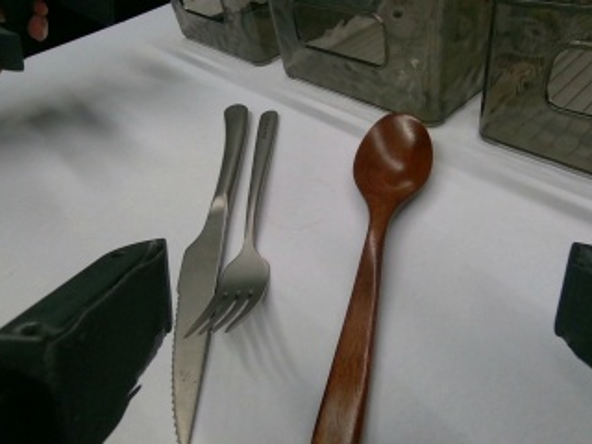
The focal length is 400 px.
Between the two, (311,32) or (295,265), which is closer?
(295,265)

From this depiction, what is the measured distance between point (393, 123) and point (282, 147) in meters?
0.076

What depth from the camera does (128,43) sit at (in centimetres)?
47.5

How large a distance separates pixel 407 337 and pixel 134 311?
0.351 feet

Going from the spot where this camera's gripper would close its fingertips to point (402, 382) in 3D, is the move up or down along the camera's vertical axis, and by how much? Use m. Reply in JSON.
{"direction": "down", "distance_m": 0.050}

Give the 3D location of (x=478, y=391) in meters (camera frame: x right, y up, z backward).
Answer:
(0.061, -0.057, -0.131)

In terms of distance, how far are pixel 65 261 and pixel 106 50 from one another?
1.118 feet

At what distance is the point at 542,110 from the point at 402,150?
0.226ft

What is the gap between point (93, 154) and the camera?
307mm

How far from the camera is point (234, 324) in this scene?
0.503 ft

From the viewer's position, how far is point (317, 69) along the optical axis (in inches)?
11.46

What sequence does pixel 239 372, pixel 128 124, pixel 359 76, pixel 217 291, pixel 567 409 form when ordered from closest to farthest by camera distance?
pixel 567 409
pixel 239 372
pixel 217 291
pixel 359 76
pixel 128 124

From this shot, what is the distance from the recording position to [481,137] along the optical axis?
0.727 feet

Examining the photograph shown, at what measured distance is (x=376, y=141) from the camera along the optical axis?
0.211 metres

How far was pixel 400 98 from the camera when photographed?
0.244 meters

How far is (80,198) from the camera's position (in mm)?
268

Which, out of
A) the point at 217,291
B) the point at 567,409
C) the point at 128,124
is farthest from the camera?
the point at 128,124

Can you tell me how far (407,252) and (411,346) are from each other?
0.150ft

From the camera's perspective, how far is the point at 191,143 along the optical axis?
28.6 cm

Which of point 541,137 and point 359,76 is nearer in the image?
point 541,137

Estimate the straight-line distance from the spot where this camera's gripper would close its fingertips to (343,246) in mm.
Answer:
78

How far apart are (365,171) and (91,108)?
0.281 m

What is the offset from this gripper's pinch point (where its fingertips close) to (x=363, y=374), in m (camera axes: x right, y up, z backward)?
(0.008, -0.047, -0.028)

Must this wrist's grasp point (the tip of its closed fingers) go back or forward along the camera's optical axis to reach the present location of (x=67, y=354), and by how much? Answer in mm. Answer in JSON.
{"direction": "back", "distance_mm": 51}

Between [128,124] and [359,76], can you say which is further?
[128,124]

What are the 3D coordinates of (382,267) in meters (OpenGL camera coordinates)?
(0.036, -0.019, -0.168)

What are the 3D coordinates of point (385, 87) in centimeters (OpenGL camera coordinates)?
(5.7, 8.4, -24.9)
